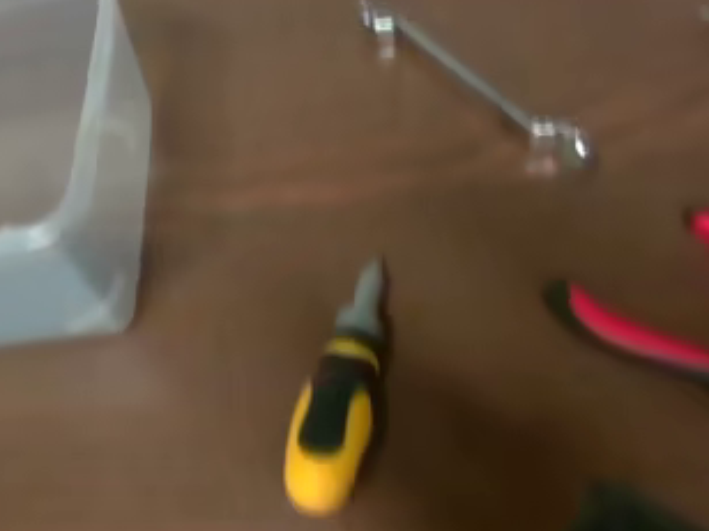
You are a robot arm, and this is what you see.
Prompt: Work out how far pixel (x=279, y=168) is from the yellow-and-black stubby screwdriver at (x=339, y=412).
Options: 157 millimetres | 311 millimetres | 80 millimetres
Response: 157 millimetres

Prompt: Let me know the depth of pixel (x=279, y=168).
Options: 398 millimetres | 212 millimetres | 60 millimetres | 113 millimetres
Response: 398 millimetres

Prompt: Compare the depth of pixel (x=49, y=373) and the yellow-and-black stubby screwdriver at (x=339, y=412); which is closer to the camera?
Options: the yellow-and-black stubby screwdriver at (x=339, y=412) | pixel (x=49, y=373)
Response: the yellow-and-black stubby screwdriver at (x=339, y=412)

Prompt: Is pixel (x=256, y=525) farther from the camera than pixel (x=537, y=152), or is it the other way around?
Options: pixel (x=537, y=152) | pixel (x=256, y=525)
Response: pixel (x=537, y=152)

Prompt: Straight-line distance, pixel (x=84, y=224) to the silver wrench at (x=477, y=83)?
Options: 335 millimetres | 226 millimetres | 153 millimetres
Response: 226 millimetres

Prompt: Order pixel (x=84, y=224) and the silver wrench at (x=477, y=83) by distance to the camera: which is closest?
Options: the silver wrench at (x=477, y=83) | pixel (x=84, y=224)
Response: pixel (x=84, y=224)

